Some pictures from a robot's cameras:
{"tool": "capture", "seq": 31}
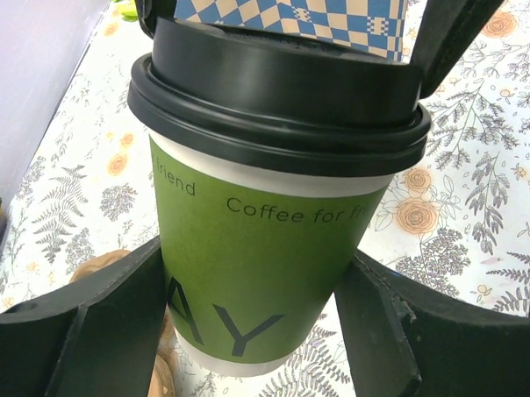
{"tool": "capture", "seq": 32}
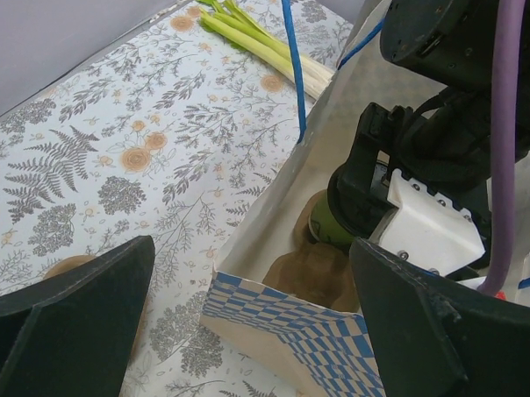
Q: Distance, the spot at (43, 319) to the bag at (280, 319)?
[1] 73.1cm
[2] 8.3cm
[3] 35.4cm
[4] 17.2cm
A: 4
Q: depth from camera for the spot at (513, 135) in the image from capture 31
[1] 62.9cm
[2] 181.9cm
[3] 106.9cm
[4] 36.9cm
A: 4
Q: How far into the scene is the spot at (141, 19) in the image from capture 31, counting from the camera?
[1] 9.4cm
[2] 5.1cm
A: 1
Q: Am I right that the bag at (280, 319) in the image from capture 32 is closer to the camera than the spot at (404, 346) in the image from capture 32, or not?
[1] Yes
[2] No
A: 2
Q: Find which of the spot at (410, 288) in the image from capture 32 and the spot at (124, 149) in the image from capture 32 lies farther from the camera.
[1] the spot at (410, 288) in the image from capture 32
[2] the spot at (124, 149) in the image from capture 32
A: 2
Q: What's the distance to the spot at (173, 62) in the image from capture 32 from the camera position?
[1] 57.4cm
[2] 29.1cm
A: 1
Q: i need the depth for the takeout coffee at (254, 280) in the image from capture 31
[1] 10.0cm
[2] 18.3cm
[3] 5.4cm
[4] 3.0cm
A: 1
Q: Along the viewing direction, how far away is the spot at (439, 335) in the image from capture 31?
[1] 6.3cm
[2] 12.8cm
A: 1
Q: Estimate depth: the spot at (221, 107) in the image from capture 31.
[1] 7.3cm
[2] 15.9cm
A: 1
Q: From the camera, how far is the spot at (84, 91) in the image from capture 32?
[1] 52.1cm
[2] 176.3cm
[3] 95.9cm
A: 1
